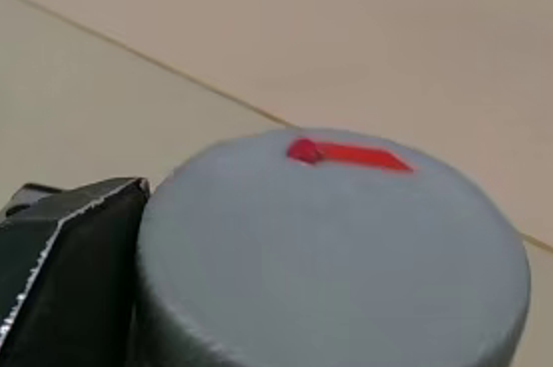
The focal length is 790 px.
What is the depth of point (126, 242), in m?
0.091
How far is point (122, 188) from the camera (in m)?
0.094
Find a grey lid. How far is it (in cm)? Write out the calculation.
Pixel: (332, 260)
Edge pixels: (142, 287), (528, 287)
Size in pixels = 528 - 142 = 386 px
Real size ≈ 4.2 cm
Depth = focal length * real size / size in pixels = 790 * 4.2 / 386 = 8.6 cm
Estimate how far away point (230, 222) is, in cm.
8.8
